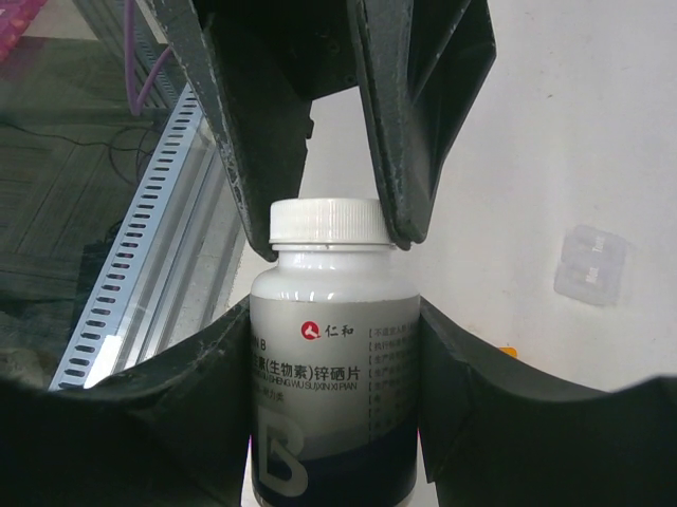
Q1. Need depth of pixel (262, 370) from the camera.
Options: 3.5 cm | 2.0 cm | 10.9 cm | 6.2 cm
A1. 10.9 cm

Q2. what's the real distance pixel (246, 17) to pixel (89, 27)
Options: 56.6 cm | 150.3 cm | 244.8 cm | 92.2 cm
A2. 56.6 cm

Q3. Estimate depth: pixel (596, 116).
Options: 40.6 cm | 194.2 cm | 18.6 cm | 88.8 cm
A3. 40.6 cm

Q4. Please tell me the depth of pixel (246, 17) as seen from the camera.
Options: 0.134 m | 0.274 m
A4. 0.134 m

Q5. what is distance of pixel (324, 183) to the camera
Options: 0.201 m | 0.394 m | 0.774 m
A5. 0.394 m

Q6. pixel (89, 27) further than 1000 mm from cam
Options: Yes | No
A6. No

